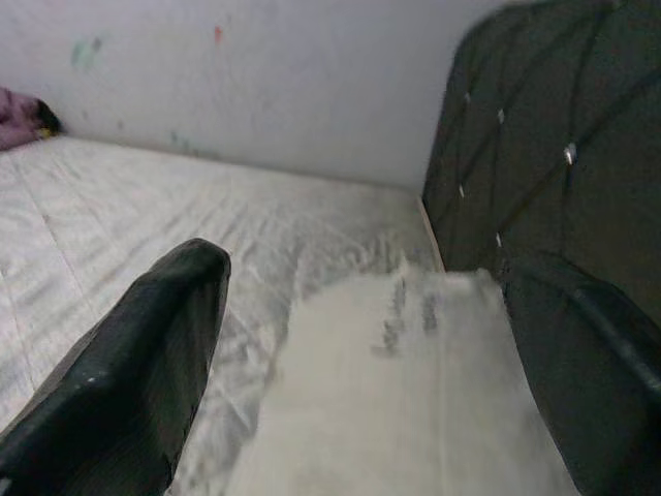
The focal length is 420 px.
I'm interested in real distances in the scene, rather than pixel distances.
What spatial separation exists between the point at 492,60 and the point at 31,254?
38.14 inches

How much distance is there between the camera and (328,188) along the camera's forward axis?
129.7 centimetres

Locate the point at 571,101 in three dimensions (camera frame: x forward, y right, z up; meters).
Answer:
(0.510, 0.295, 0.172)

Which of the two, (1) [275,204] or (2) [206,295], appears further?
(1) [275,204]

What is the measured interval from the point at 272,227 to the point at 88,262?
1.294ft

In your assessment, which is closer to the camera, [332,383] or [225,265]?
[225,265]

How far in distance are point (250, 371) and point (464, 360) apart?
32.0 centimetres

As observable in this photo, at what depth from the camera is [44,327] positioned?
0.624 m

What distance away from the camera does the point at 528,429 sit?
345 millimetres

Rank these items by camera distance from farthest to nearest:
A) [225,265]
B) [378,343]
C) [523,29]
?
[523,29] → [378,343] → [225,265]

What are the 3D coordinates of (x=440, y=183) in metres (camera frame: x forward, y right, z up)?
(1.117, 0.295, 0.159)

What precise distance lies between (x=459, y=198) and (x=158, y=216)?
2.267 ft

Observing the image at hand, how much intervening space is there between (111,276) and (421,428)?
2.077 feet

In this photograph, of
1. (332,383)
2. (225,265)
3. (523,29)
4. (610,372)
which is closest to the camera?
(610,372)

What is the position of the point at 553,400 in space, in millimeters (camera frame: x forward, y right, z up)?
(82, 44, -31)

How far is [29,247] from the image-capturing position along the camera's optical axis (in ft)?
2.645

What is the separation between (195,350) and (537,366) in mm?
70

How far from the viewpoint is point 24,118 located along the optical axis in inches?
51.70

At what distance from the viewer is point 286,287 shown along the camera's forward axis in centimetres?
80.3

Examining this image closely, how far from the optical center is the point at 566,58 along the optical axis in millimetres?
542

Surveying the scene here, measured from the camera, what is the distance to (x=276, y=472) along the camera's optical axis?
1.056 feet

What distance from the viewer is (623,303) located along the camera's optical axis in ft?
0.238

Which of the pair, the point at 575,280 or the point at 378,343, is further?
the point at 378,343
